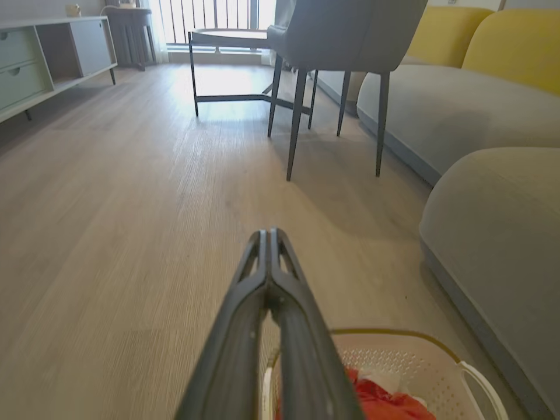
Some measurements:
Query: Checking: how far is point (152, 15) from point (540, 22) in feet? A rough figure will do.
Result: I get 11 ft.
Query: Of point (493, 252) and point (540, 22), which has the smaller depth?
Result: Point (493, 252) is closer to the camera.
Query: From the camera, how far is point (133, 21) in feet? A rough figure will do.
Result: It's 9 ft away.
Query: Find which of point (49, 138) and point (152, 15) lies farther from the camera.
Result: point (152, 15)
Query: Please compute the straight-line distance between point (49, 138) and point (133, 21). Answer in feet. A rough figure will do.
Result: I'd say 7 ft.
